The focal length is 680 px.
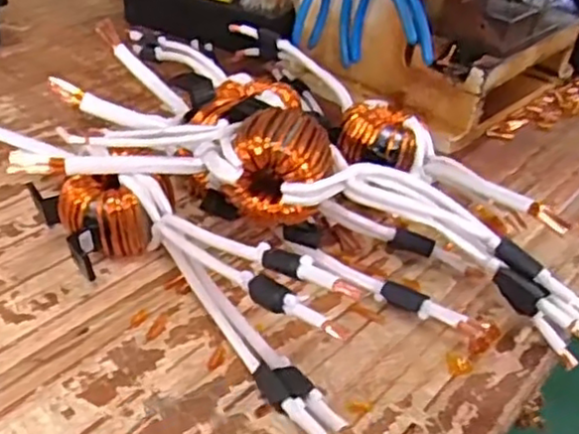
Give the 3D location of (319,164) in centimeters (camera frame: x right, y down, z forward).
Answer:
(2.0, -3.7, 49.5)

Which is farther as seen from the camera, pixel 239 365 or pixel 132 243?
pixel 132 243

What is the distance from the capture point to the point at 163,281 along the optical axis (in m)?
0.514

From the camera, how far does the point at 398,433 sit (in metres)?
0.422

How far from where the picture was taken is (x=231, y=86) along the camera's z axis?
0.668 m

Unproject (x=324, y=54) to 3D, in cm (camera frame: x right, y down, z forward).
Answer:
(3.8, -18.9, 82.3)

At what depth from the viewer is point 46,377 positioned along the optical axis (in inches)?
16.72

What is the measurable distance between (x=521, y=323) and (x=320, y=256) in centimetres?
15.8

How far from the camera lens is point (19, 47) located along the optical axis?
0.833 meters

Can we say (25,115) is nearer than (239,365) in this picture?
No

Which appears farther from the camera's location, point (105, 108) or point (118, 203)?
point (105, 108)

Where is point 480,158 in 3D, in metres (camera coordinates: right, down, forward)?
(0.198, -0.060, 0.743)

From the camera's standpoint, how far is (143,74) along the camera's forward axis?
671 millimetres

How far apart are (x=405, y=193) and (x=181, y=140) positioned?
0.570 feet

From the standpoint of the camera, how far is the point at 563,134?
31.63 inches

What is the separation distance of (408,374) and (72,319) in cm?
23.9

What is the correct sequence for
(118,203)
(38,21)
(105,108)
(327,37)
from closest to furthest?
(118,203) → (105,108) → (327,37) → (38,21)

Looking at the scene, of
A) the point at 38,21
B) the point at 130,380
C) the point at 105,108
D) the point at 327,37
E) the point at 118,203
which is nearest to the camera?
the point at 130,380

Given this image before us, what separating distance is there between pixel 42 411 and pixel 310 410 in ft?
0.538

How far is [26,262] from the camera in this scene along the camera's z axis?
0.513 m

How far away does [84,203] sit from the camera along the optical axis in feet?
1.627

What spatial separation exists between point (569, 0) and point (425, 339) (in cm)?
81.1

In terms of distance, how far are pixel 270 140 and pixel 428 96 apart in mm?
330
